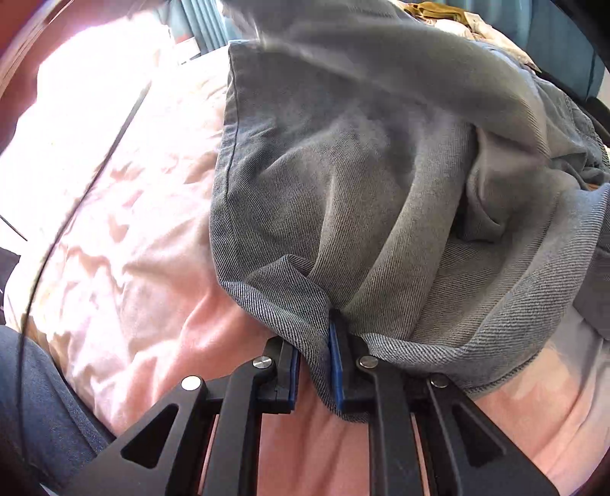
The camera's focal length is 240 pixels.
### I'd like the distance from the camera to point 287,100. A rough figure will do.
18 cm

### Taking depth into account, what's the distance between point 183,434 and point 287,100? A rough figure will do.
24 cm

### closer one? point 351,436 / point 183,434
Point 183,434

